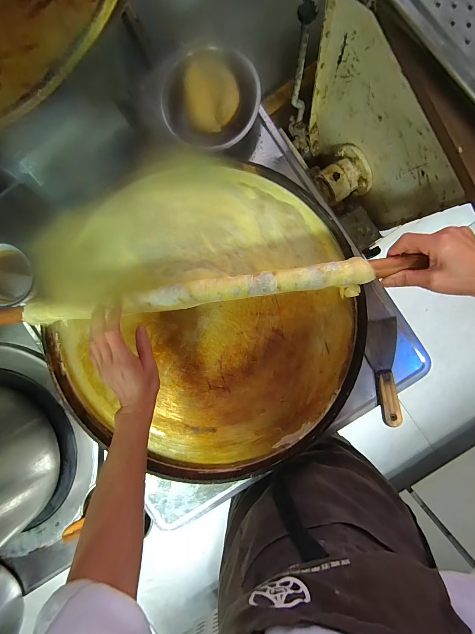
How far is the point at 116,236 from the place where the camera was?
479 mm

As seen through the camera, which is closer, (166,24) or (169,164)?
(169,164)

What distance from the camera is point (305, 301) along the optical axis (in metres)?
0.46

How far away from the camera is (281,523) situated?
0.42 meters

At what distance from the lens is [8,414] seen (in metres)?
0.64

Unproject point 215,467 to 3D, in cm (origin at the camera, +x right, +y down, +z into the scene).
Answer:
(-3.9, 26.6, 48.9)

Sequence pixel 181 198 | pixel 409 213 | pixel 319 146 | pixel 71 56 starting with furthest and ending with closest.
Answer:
pixel 319 146, pixel 409 213, pixel 181 198, pixel 71 56

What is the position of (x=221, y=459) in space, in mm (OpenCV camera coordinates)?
(-28, 250, 488)

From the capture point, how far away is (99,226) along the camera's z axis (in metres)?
0.48

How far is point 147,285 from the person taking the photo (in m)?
0.48

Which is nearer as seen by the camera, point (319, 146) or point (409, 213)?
point (409, 213)

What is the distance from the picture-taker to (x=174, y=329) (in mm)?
484

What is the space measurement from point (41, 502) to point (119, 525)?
537mm

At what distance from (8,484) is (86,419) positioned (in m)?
0.27

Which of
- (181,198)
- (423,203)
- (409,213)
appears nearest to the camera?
(181,198)

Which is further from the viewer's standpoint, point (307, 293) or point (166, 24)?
point (166, 24)

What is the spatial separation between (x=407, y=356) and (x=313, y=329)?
0.605 ft

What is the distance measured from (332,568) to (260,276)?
316 mm

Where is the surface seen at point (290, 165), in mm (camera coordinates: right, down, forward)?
(95, -274, 503)

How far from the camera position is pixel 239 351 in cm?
47.7

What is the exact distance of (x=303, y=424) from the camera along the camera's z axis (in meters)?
0.48

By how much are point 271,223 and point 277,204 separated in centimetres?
3.2

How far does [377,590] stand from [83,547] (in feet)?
0.91
